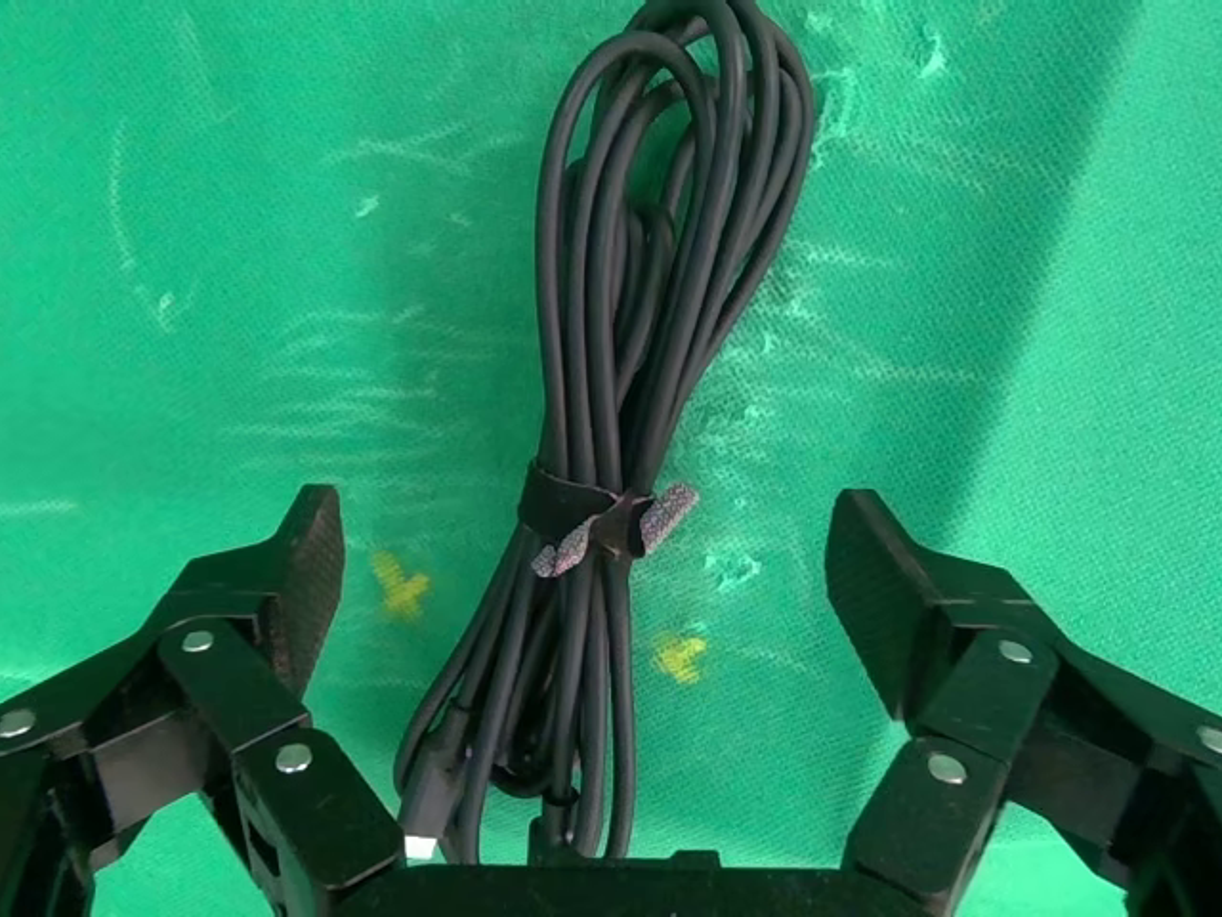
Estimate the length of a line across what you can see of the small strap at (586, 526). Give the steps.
True size: about 2.7 cm
Edge pixels: (518, 516), (664, 538)
Size in the image = sqrt((664 - 518)^2 + (538 - 516)^2) = 148 px
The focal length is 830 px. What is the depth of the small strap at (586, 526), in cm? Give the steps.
Distance from the camera = focal length * true size / size in the image = 830 * 2.7 / 148 = 15.1 cm
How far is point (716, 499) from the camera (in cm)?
17.2
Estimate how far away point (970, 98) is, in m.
0.15
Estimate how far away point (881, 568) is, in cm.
13.7
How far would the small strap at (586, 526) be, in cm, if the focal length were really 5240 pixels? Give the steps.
Distance from the camera = focal length * true size / size in the image = 5240 * 2.7 / 148 = 95.6 cm
